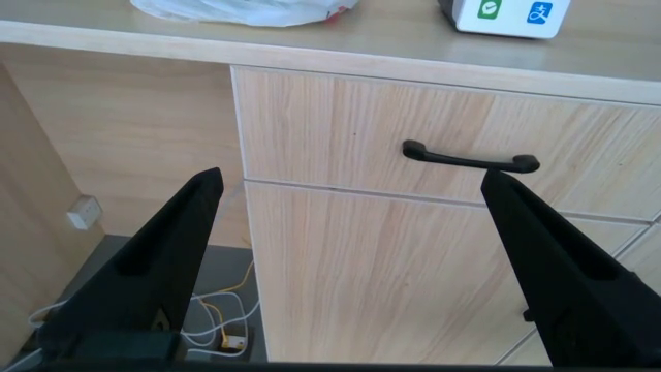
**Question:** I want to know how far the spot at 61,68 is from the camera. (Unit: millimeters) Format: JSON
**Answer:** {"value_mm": 809}

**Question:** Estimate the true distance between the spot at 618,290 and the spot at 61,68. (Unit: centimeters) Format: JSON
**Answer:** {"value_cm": 105.7}

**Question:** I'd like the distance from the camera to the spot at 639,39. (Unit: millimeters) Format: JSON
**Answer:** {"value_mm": 328}

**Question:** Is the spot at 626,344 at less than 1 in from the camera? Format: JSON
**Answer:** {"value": false}

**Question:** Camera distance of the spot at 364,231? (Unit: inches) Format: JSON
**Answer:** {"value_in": 15.8}

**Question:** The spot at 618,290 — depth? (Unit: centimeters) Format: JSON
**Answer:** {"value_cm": 7.5}

